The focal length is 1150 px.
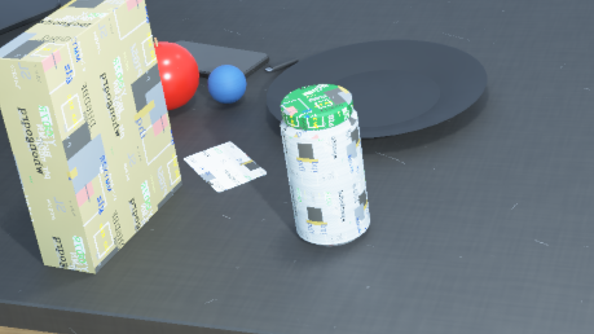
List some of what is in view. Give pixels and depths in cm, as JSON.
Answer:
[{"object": "jar", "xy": [325, 165], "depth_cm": 94.7}, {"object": "card", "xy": [224, 166], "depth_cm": 114.1}, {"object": "plate", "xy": [390, 83], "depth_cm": 124.8}, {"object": "box", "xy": [88, 126], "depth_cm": 97.0}]

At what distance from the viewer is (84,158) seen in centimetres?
97.0

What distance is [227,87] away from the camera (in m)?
1.239

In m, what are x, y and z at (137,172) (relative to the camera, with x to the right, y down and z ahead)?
(-0.145, 0.005, 1.046)

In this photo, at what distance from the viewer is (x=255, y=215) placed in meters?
1.054

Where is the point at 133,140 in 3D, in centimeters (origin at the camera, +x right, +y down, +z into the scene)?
(-14.7, -2.4, 103.4)

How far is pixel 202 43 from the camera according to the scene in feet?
4.684

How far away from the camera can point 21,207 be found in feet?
3.688

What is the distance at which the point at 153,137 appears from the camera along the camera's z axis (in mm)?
1063

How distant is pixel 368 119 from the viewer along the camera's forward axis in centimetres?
118.1

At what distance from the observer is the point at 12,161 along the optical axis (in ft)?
3.983
